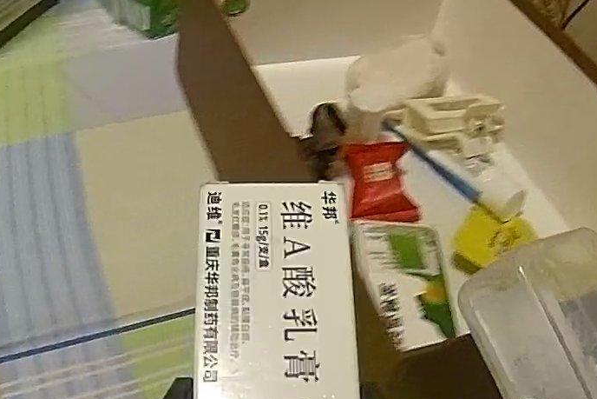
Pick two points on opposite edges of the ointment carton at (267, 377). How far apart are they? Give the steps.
True size ≈ 3.7 cm
Opposite edges: (193, 377), (357, 377)
Size in pixels = 357 - 193 = 164 px
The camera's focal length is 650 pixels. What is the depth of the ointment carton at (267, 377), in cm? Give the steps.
Distance = focal length × true size / size in pixels = 650 × 3.7 / 164 = 14.7 cm
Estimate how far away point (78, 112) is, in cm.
47.1
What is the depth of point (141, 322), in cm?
36.4
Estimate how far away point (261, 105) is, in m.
0.328
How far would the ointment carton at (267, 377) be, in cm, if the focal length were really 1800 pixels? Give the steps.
Distance = focal length × true size / size in pixels = 1800 × 3.7 / 164 = 40.6 cm
